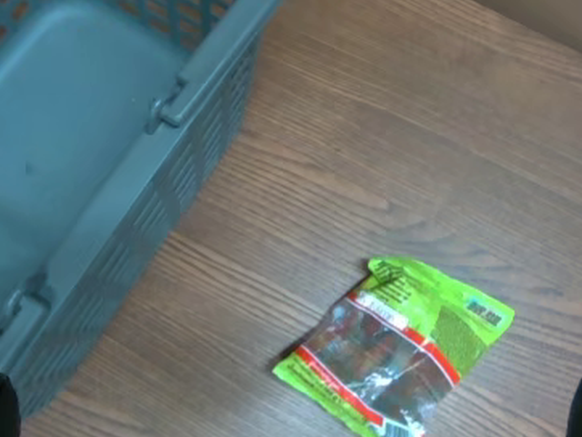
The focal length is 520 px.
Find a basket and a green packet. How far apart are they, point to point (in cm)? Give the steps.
Basket: pixel (10, 71), depth ≈ 50.7 cm
Green packet: pixel (405, 333), depth ≈ 44.3 cm
Difference across the image ≈ 44.3 cm
Depth difference = 50.7 - 44.3 = 6.4 cm
Total distance = √(difference across the image² + depth difference²) = √(44.3² + 6.4²) = 44.8 cm
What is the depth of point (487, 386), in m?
0.478
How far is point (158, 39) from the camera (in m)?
0.515
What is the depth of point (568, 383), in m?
0.482
